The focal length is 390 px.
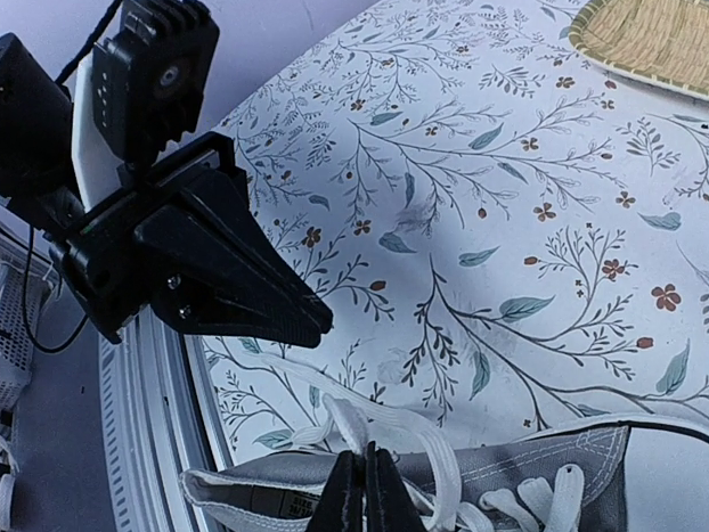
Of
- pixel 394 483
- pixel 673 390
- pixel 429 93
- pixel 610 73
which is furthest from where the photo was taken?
pixel 429 93

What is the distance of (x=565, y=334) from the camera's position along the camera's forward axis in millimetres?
183

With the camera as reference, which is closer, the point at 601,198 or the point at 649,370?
the point at 649,370

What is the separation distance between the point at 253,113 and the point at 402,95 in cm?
23.8

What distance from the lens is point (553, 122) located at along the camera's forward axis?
251mm

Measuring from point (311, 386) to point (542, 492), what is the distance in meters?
0.16

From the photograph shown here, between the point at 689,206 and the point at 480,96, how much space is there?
194 millimetres

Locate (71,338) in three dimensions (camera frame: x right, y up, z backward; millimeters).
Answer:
(-405, -104, -447)

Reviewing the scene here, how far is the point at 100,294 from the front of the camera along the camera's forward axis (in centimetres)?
12.7

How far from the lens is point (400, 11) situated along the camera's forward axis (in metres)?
0.46

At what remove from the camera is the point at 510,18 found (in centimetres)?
34.1

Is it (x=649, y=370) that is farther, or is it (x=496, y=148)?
(x=496, y=148)

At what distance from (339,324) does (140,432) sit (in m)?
0.22

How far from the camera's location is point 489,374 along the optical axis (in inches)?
7.64

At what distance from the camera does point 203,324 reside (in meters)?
0.16

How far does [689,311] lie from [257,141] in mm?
450

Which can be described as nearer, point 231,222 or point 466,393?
point 231,222

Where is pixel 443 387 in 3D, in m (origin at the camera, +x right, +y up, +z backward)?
(0.049, -0.067, -0.203)

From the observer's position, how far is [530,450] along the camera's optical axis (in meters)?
0.13

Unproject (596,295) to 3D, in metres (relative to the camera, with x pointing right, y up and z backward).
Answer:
(0.132, -0.016, -0.183)

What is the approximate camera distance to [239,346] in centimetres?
29.1

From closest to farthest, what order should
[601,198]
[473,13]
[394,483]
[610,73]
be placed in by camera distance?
[394,483]
[601,198]
[610,73]
[473,13]

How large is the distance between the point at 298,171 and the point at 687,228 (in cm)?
32.8
